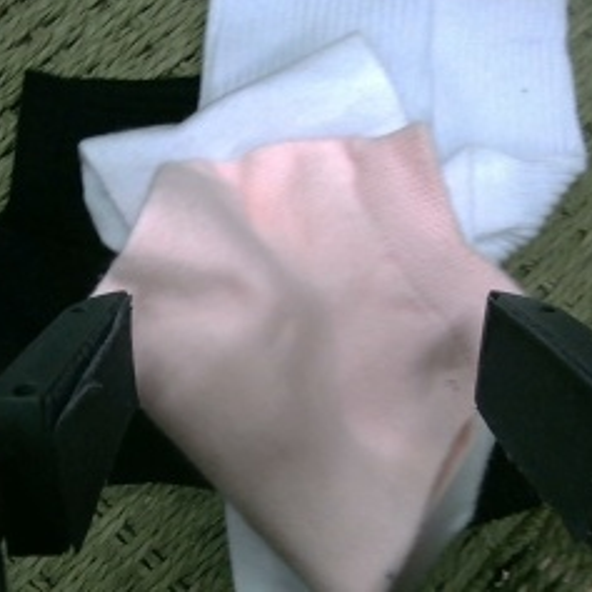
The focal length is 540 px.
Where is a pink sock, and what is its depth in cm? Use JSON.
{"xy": [300, 273], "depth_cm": 11.8}
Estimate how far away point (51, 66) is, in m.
0.17
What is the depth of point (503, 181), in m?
0.16
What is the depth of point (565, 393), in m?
0.07
